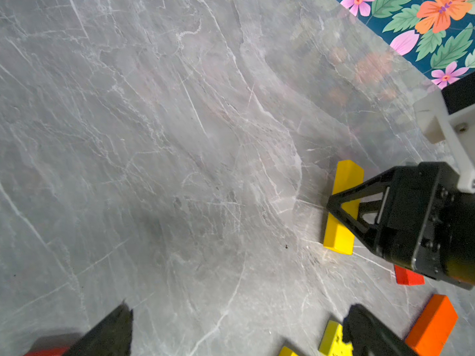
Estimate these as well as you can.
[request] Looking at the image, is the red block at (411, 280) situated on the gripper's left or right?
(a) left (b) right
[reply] (b) right
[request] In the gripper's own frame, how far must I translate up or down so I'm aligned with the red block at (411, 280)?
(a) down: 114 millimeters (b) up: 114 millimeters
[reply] (a) down: 114 millimeters
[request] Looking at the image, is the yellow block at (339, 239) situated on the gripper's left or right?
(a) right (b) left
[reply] (a) right
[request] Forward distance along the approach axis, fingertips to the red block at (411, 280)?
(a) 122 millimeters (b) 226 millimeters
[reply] (a) 122 millimeters
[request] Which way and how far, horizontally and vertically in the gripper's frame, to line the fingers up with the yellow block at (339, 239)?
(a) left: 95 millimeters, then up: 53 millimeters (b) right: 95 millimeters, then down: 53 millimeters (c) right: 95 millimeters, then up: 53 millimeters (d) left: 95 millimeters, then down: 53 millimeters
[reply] (b) right: 95 millimeters, then down: 53 millimeters
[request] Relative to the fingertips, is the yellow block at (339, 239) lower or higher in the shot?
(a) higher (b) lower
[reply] (a) higher
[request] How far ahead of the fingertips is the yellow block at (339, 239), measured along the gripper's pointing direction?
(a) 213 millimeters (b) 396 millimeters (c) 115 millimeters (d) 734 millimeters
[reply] (c) 115 millimeters
